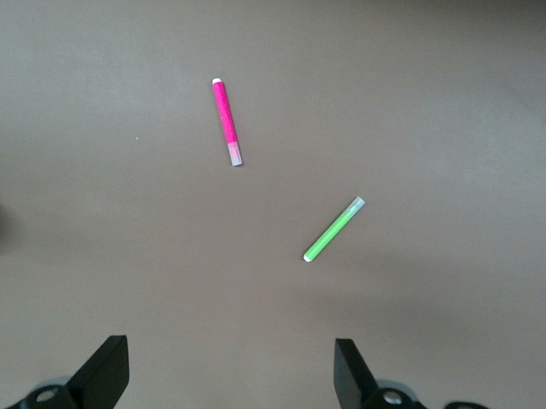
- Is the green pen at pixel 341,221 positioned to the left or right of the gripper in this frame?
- Right
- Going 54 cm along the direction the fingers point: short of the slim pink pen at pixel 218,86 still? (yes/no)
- No
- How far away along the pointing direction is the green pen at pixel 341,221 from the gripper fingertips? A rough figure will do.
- 0.39 m
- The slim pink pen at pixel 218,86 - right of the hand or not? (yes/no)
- No
